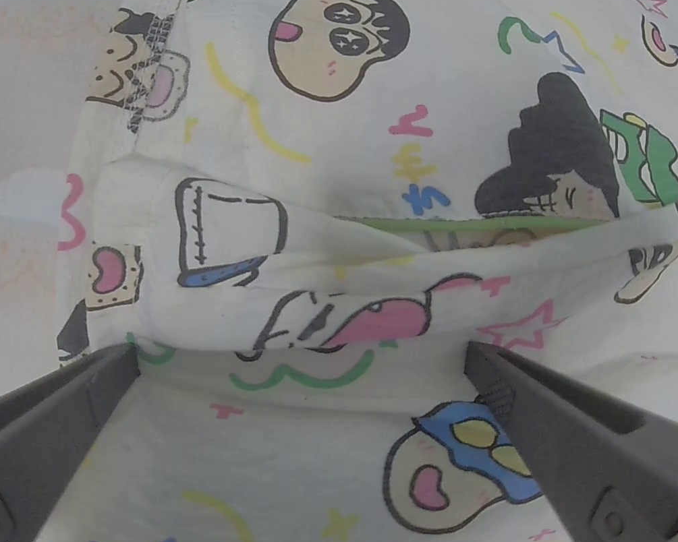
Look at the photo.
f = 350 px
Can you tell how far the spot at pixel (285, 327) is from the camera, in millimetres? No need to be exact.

78

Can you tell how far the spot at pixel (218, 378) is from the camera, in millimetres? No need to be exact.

88

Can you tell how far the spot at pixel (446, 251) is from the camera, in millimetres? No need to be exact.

78

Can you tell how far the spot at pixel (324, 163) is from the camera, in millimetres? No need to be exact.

84

